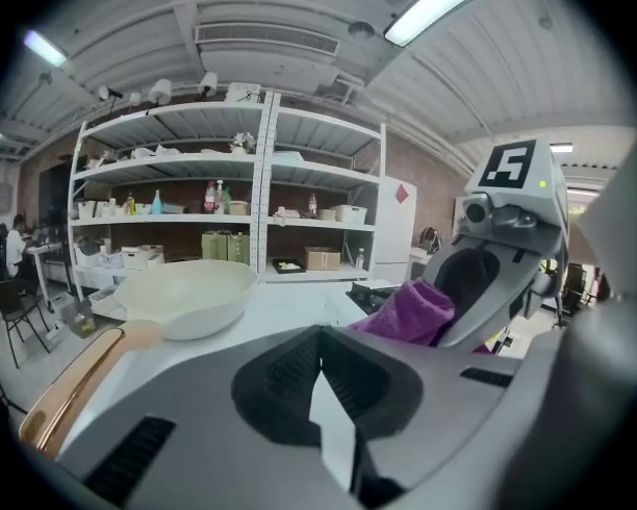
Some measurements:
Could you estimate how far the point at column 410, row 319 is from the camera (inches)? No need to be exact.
Approximately 3 in

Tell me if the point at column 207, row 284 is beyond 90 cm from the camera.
Nope

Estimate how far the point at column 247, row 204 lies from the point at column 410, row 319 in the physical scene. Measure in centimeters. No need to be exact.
Approximately 116 cm

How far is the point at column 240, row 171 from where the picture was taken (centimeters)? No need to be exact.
Approximately 117 cm

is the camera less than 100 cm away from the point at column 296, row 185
Nope

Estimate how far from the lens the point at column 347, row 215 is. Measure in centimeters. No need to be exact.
Approximately 129 cm

